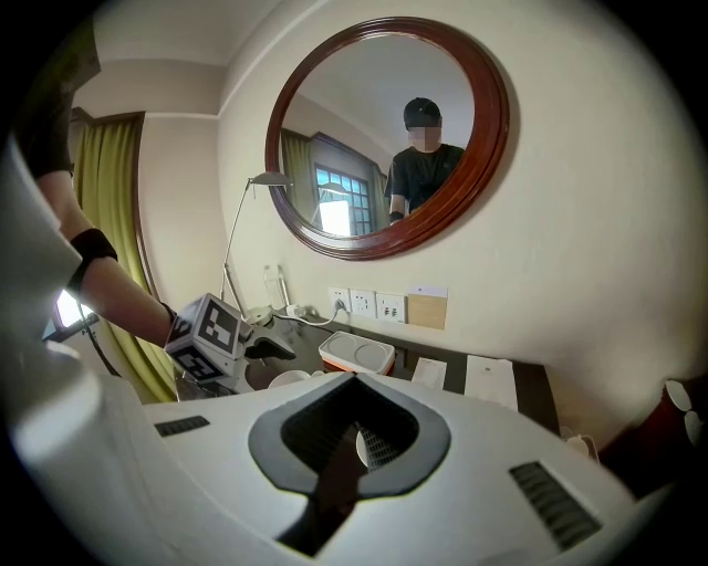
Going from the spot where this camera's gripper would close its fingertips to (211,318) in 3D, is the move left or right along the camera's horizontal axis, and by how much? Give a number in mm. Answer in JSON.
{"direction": "left", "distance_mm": 159}

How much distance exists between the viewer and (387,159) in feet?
1.10

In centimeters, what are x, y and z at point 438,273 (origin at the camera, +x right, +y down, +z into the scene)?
(19.4, -3.1, 37.1)

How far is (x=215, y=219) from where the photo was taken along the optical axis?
0.94m

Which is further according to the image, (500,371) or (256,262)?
(256,262)

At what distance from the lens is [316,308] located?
67.9 centimetres

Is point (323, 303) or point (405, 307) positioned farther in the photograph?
point (323, 303)

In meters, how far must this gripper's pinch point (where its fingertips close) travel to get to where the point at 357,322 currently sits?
0.47

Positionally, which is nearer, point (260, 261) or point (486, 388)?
point (486, 388)

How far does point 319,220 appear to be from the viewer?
20.10 inches

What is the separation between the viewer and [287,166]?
517 mm

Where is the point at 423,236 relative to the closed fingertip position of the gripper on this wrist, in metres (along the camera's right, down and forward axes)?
(0.152, -0.164, 0.236)

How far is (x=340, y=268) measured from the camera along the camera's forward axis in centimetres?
53.5

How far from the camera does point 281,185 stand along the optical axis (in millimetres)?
368

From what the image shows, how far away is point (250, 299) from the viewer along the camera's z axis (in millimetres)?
1105

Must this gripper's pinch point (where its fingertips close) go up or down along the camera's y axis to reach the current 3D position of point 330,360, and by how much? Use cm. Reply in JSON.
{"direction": "down", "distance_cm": 14.1}

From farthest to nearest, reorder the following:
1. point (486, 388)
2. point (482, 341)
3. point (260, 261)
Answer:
point (260, 261) → point (482, 341) → point (486, 388)

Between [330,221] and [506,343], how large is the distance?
1.929 ft

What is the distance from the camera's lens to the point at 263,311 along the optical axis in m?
0.70

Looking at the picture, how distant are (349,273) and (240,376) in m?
0.40

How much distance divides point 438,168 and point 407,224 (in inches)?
5.51

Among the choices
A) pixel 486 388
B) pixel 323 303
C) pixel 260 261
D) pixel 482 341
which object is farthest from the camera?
pixel 260 261

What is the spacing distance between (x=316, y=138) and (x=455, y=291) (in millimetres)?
598

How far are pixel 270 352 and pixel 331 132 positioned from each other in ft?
1.93

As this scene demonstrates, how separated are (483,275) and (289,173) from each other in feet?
2.27

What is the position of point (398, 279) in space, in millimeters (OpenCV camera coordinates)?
(112, -19, 434)

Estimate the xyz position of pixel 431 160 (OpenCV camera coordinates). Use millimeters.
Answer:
(160, -268, 287)
